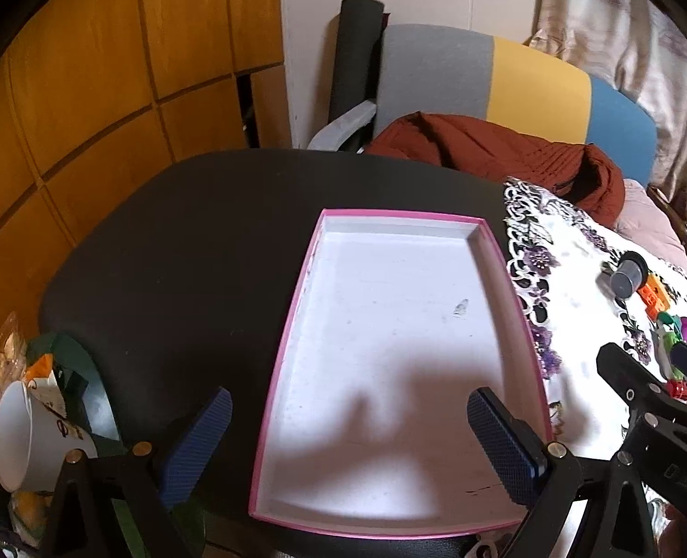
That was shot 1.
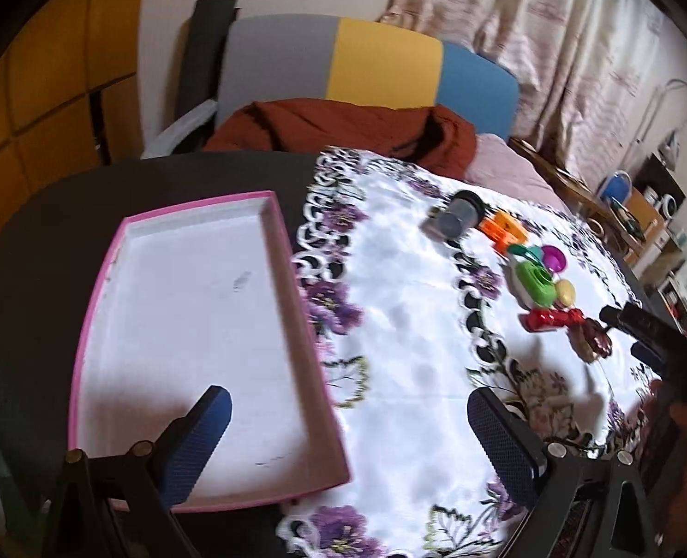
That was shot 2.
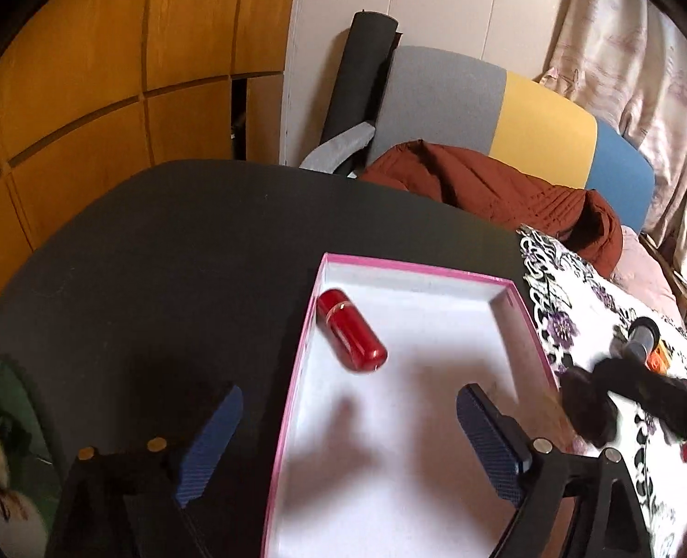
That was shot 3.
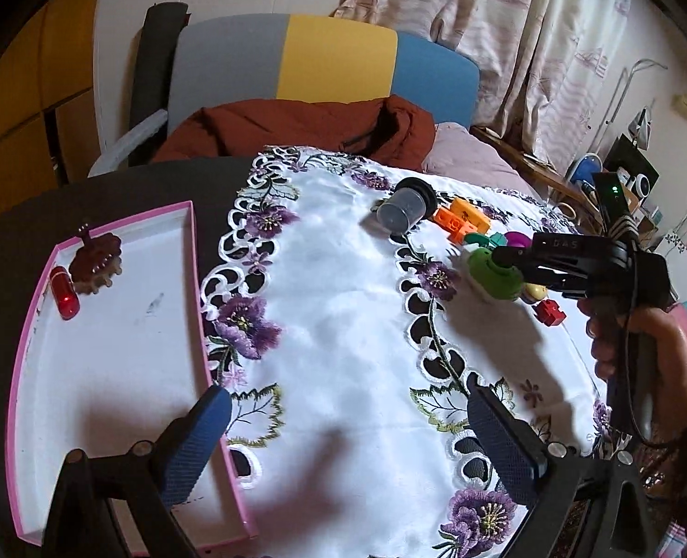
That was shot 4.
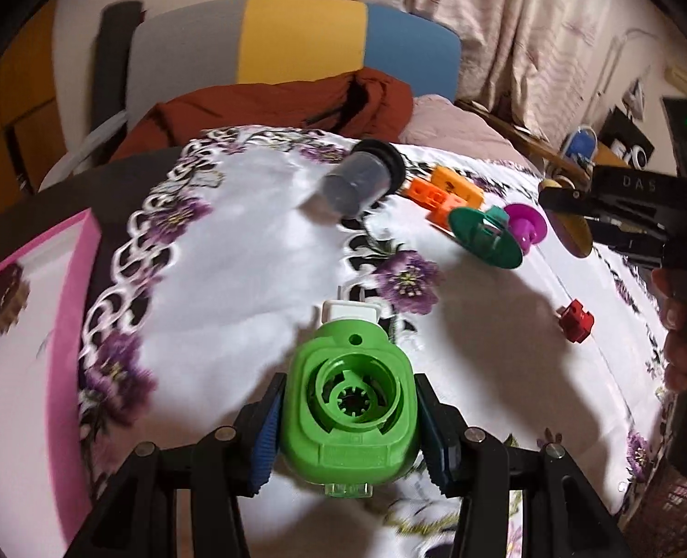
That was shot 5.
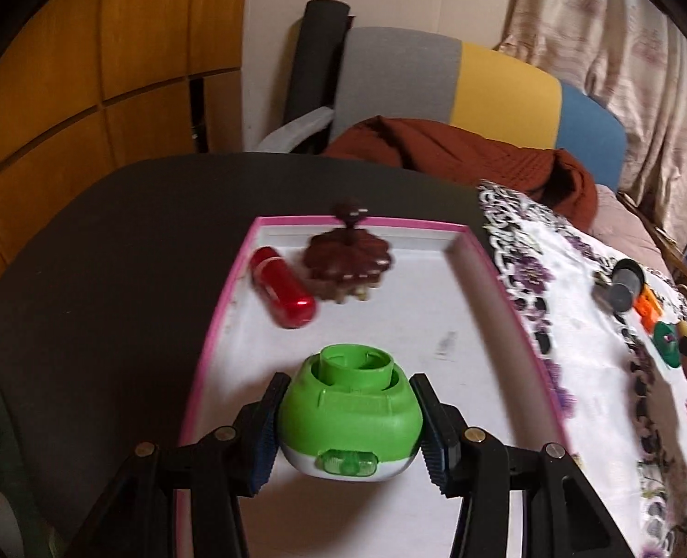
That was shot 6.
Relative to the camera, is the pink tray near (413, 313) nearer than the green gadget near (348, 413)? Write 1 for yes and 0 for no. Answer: 0
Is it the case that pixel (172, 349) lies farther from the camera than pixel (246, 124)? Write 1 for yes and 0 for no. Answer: 0
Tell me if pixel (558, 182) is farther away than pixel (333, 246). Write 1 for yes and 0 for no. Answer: 1
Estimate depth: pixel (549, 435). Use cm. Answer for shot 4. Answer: 17.0
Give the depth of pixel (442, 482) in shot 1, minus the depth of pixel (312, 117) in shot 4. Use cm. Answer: -55.1
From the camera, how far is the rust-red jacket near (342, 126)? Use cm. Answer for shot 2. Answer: 70.1
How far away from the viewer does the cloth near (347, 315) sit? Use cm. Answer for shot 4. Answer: 23.2
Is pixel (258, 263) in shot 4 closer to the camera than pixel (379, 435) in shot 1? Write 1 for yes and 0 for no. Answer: 0
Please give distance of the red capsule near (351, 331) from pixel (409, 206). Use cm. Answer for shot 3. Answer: 26.5
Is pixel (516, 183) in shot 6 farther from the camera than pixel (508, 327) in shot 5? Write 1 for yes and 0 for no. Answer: 1
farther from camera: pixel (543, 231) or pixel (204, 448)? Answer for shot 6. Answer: pixel (543, 231)
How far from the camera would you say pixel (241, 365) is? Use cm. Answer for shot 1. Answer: 22.0
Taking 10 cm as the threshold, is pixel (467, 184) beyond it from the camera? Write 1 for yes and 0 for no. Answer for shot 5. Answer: 1
